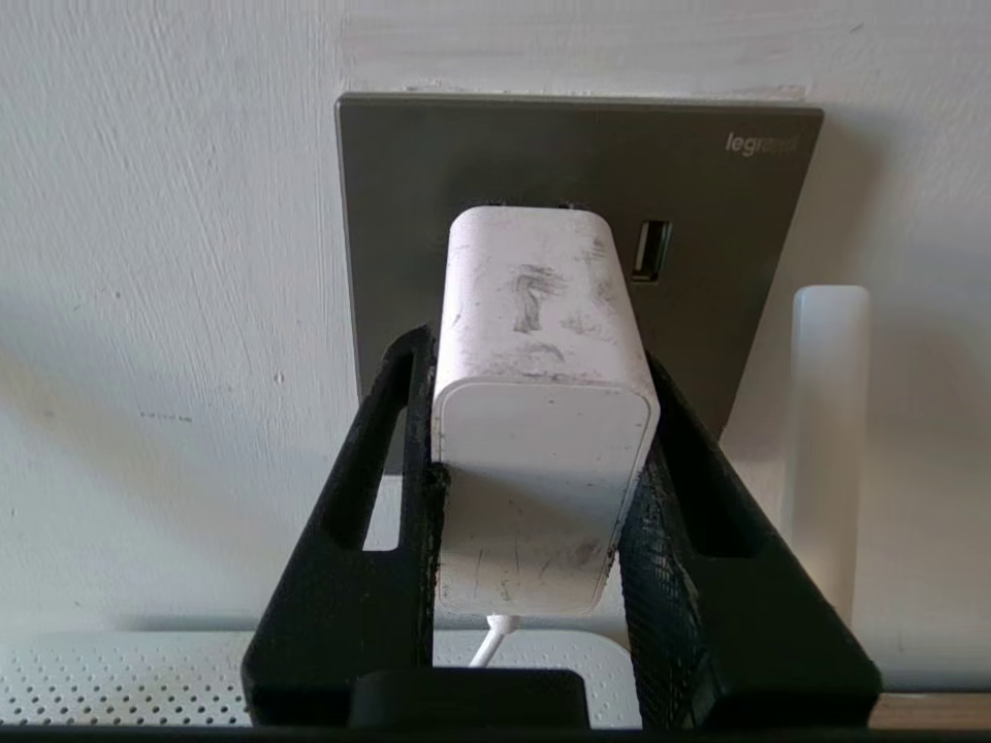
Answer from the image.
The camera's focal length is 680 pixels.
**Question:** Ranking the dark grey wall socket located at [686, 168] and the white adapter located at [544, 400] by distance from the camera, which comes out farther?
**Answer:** dark grey wall socket

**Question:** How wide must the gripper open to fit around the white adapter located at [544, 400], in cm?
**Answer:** 3.1

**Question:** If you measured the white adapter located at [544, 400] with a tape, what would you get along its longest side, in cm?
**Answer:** 7.4

